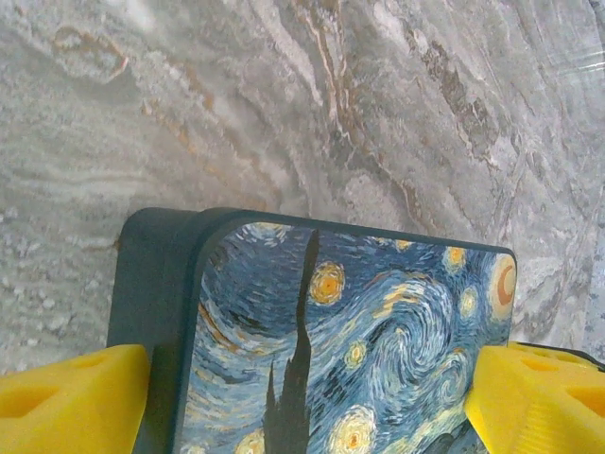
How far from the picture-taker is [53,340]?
0.417ft

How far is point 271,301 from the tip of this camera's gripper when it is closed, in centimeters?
1.9

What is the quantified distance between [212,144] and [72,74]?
54 mm

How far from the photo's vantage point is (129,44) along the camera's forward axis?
135 millimetres

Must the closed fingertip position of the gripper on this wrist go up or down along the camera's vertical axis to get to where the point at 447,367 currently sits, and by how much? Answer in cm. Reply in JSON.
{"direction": "down", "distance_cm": 2.2}

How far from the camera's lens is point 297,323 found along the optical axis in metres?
0.099

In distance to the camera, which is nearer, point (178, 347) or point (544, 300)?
point (178, 347)

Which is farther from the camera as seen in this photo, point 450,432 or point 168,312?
point 450,432

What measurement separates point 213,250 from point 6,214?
8.3 cm

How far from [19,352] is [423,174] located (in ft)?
0.777

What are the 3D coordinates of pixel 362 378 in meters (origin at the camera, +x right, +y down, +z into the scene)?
(0.018, 0.048, 0.118)

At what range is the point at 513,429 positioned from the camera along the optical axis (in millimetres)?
78

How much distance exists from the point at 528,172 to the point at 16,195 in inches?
16.20

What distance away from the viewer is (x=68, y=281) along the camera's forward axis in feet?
0.422

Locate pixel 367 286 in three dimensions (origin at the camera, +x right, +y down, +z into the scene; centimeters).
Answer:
(1.9, 1.8, 11.5)

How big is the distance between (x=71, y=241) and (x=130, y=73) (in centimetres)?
6.5

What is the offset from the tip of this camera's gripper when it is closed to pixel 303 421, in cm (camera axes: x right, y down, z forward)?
(-0.2, 1.9, 1.0)

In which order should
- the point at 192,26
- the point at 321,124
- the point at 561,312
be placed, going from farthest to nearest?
the point at 561,312, the point at 321,124, the point at 192,26

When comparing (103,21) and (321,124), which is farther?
(321,124)

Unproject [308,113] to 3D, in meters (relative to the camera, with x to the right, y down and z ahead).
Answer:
(0.001, -0.059, 0.190)

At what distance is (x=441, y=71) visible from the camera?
0.262 m

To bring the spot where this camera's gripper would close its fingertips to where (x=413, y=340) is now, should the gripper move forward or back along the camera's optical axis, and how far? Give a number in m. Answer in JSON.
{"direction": "forward", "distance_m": 0.041}

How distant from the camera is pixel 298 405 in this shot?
0.101 meters

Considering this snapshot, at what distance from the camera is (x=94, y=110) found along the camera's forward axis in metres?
0.129

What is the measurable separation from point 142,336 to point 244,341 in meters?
0.033

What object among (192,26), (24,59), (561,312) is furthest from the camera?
(561,312)

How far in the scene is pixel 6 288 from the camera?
118 millimetres
